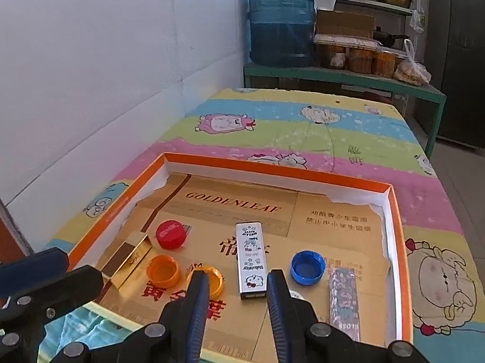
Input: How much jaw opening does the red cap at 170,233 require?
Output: 3.0 centimetres
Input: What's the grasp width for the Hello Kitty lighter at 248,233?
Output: 2.4 centimetres
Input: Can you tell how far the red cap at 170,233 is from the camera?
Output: 26.3 centimetres
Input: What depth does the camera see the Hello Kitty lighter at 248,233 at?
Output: 25.8 centimetres
